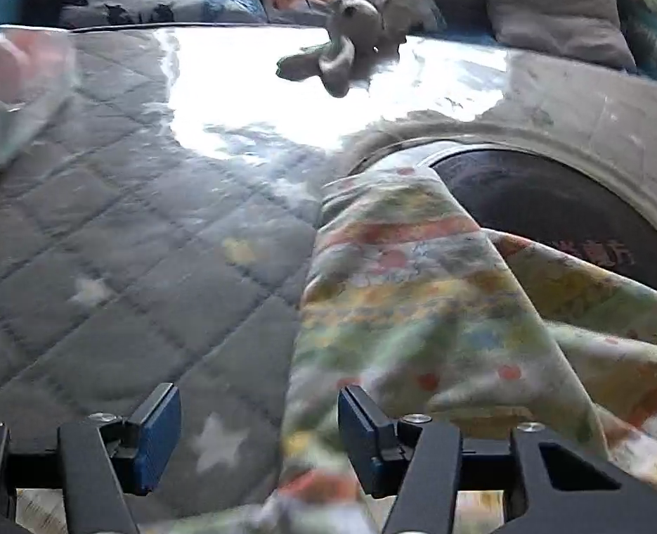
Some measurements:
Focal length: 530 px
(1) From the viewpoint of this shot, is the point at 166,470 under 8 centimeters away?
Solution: no
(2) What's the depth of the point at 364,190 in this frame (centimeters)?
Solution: about 28.8 centimeters
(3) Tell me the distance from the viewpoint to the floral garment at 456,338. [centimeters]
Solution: about 22.0 centimeters
